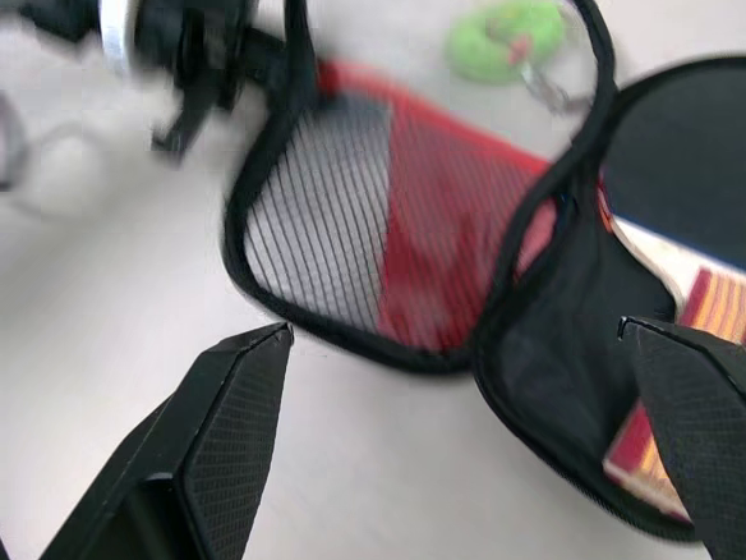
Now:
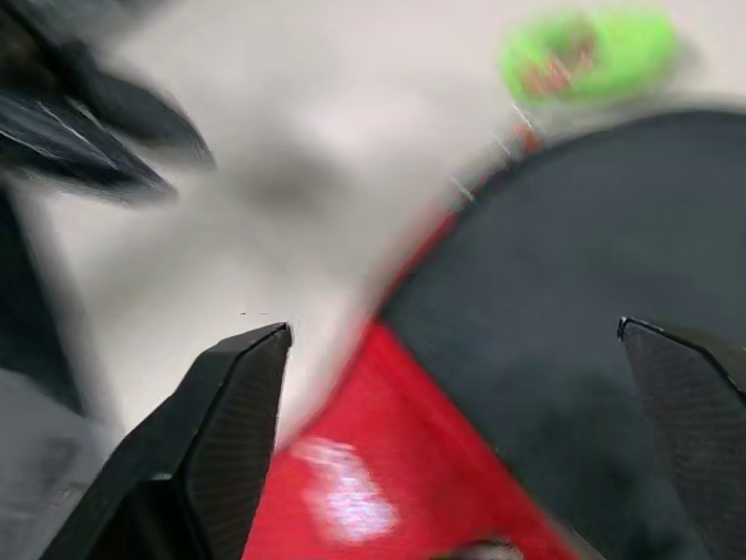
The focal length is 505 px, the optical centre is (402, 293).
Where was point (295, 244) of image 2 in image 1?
[145, 212]
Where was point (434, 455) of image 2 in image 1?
hidden
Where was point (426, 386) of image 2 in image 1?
hidden
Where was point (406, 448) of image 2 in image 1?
hidden
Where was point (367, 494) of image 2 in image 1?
hidden
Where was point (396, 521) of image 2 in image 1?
hidden
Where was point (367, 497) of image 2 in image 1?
hidden
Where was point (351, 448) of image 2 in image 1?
hidden
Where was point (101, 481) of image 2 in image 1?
on the gripper
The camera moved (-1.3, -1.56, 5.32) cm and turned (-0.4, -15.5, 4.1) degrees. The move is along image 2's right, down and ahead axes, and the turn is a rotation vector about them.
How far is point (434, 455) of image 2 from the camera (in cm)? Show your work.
Same point in image 1: hidden, so can't triangulate
Depth: about 17.7 cm
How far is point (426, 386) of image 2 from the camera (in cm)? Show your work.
Same point in image 1: hidden, so can't triangulate
Depth: about 19.1 cm
